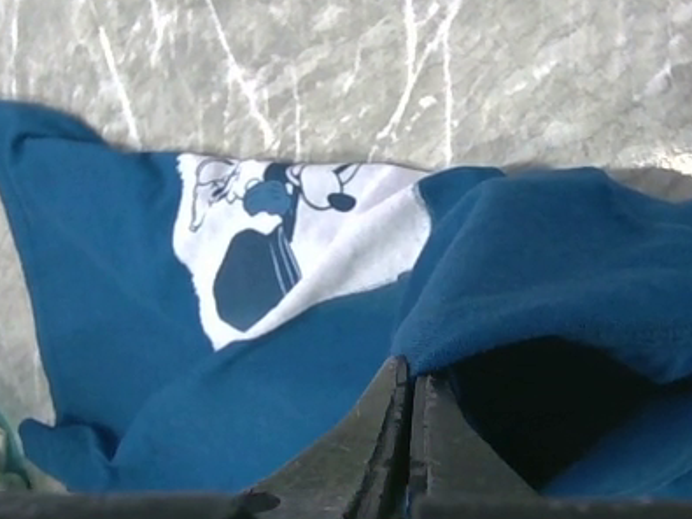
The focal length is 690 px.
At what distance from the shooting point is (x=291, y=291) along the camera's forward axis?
14.54 inches

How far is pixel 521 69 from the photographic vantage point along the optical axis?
282 millimetres

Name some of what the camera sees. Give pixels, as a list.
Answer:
- shirt (601, 267)

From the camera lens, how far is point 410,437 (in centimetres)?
10.3

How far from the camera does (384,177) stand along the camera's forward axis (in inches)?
13.07

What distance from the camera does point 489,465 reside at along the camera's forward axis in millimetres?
86

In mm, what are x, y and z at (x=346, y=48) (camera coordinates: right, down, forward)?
(1, -104, 347)

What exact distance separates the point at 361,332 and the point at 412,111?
0.11 metres

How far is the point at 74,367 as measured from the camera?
566 mm

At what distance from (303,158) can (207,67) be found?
95 millimetres

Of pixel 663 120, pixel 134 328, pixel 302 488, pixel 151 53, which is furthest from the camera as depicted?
pixel 134 328

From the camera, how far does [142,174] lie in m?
0.47

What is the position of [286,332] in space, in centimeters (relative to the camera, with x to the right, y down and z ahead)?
(-3.2, 4.0, 38.5)

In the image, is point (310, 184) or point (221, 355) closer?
point (310, 184)

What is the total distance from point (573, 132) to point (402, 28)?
0.10m

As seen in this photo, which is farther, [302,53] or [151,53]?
[151,53]

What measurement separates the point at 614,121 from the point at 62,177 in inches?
15.81

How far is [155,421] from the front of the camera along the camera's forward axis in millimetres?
490
